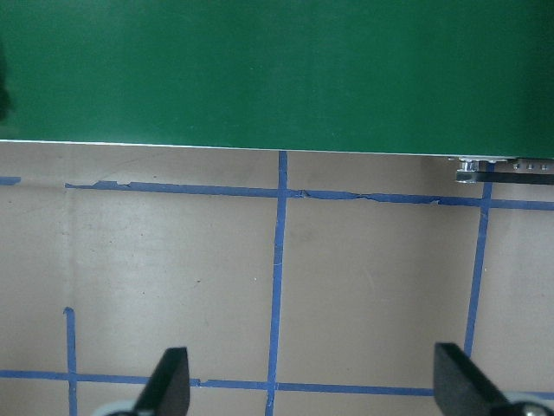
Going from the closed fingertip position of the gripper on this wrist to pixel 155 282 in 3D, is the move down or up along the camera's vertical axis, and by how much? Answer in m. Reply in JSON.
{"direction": "down", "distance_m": 0.031}

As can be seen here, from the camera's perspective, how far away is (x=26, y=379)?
1.628ft

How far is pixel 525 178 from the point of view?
0.40m

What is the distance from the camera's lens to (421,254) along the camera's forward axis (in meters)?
0.48

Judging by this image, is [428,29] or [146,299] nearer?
[428,29]

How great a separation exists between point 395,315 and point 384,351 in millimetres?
47

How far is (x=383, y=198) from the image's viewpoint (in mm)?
467

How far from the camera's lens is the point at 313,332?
1.605ft

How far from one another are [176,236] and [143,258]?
48mm

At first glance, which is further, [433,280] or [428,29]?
[433,280]

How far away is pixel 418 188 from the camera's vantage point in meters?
0.47

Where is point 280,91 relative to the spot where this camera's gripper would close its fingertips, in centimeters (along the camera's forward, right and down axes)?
(22.1, -1.1, -16.8)

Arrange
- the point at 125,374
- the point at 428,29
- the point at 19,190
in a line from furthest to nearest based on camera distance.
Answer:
the point at 125,374, the point at 19,190, the point at 428,29

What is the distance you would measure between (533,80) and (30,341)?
0.62 metres

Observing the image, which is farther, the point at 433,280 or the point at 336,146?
the point at 433,280

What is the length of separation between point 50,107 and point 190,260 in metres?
0.22

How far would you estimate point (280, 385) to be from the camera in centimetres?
49.8

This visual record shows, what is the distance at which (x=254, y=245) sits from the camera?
47.4cm

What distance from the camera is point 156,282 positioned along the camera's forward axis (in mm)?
480

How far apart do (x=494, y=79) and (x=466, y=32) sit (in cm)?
5.2

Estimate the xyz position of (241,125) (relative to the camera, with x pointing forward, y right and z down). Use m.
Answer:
(0.385, -0.036, -0.079)

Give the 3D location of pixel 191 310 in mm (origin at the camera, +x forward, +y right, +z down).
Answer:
(485, -105, 124)

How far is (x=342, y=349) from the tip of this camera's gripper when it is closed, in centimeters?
35.8

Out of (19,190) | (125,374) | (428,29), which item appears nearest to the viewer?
(428,29)

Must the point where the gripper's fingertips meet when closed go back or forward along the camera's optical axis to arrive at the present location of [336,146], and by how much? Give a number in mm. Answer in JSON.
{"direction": "forward", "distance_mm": 226}

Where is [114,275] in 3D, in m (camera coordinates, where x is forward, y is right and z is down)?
(0.479, -0.195, 0.080)

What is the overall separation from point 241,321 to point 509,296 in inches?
12.80
